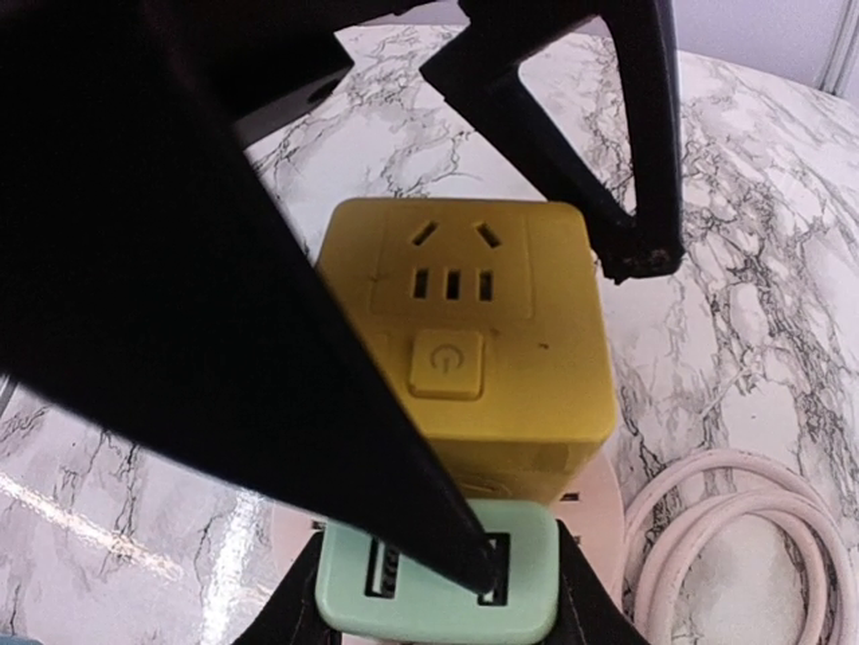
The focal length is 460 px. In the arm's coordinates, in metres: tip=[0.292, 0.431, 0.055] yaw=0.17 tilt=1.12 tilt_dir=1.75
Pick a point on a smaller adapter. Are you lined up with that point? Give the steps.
Smaller adapter: at (436, 591)
Where the gripper would land if it went straight down: (423, 554)
Error right in the image: about 0.002 m
Error up in the image: about -0.011 m
Image right, in the arm's axes = (cos(yaw), sin(yaw)) = (cos(0.17), sin(0.17)) = (0.986, 0.169)
Image up, in the arm's axes = (-sin(yaw), cos(yaw)) = (-0.169, 0.986)
Move = error right * image right + error up * image up = 0.002 * (0.986, 0.169) + (-0.011) * (-0.169, 0.986) = (0.004, -0.011) m
New position = tip + move = (0.292, 0.431) + (0.004, -0.011) = (0.296, 0.420) m
Distance to move = sqrt(0.004^2 + (-0.011)^2) = 0.012 m
Lined up (within 0.02 m)? 0.012 < 0.02, so yes
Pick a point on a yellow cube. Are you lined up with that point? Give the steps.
Yellow cube: at (463, 343)
Where the gripper would land if it went straight down: (423, 554)
Error right in the image: about 0.009 m
Error up in the image: about 0.029 m
Image right, in the arm's axes = (cos(yaw), sin(yaw)) = (cos(0.17), sin(0.17)) = (0.986, 0.169)
Image up, in the arm's axes = (-sin(yaw), cos(yaw)) = (-0.169, 0.986)
Move = error right * image right + error up * image up = 0.009 * (0.986, 0.169) + 0.029 * (-0.169, 0.986) = (0.004, 0.030) m
New position = tip + move = (0.292, 0.431) + (0.004, 0.030) = (0.296, 0.461) m
Distance to move = sqrt(0.004^2 + 0.030^2) = 0.030 m
Lined up (within 0.02 m)? 0.030 >= 0.02, so no
